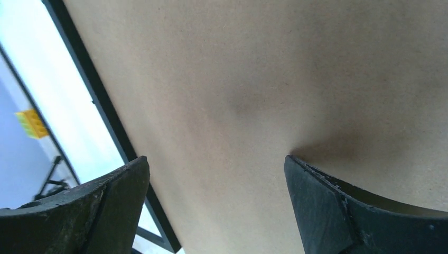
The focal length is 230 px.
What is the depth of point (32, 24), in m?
0.32
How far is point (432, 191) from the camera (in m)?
0.11
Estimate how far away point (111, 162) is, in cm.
35.8
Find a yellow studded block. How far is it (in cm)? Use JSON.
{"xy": [28, 118], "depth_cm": 51.3}
